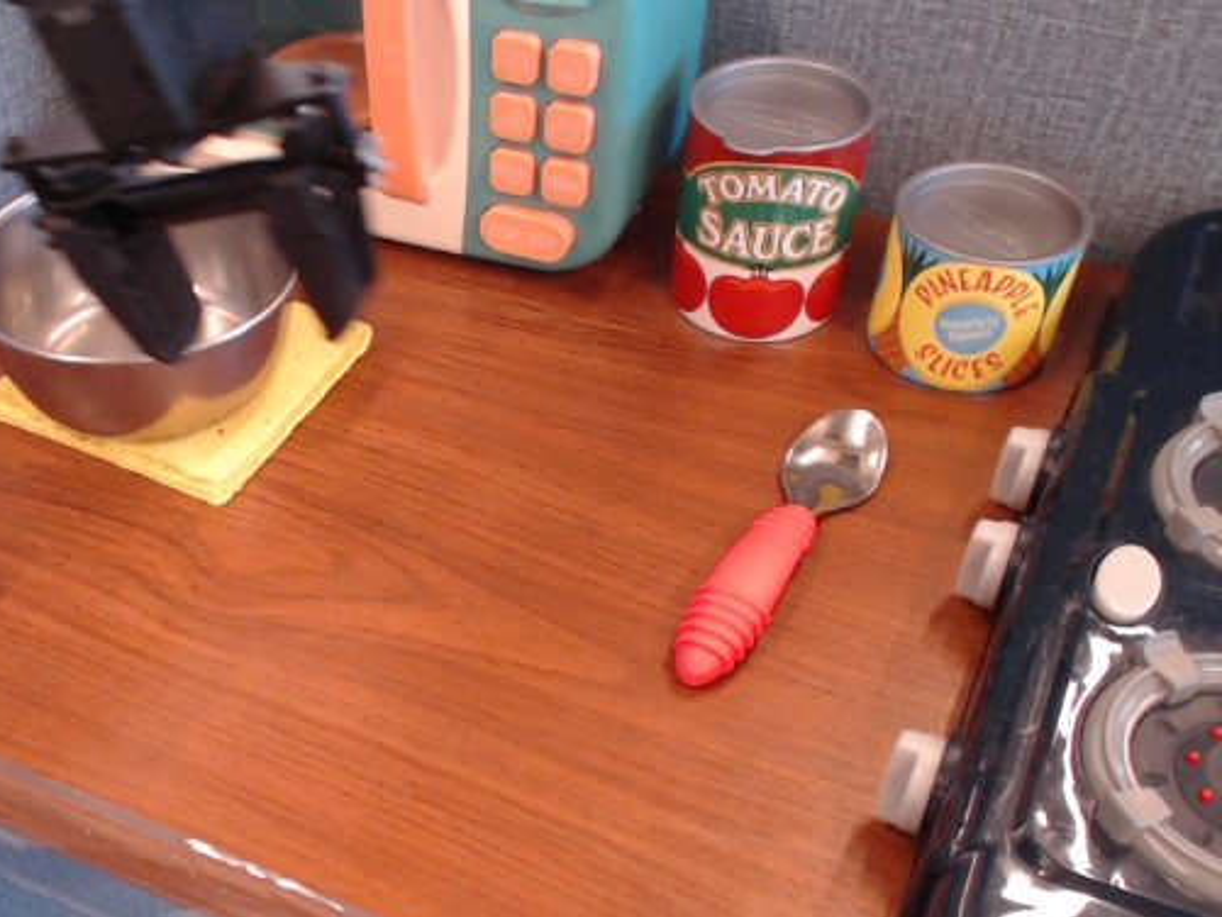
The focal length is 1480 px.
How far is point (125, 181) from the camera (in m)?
0.391
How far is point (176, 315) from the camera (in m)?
0.414
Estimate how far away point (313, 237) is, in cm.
36.5
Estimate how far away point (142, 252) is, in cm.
40.6
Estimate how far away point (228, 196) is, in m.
0.374
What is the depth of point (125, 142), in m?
0.361
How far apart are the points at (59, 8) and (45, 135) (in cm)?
5.1
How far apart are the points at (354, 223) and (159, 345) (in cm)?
6.5
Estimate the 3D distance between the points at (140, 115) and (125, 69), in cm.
1.2
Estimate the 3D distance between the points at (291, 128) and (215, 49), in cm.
2.7
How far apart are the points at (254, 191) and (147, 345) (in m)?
0.061
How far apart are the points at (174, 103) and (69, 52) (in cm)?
2.6
